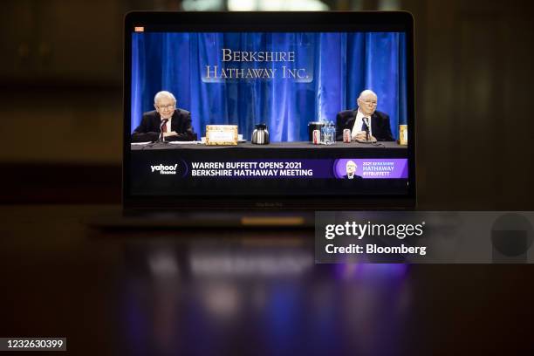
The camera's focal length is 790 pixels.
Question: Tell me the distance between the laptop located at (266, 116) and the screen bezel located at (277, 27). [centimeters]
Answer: about 9.6 centimeters

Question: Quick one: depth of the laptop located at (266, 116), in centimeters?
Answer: about 82.5 centimeters

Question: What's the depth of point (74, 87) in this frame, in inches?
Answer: about 38.5 inches

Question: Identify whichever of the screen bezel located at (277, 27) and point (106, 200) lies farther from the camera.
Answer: point (106, 200)

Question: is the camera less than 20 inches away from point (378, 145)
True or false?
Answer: false

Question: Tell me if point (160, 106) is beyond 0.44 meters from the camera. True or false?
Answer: true

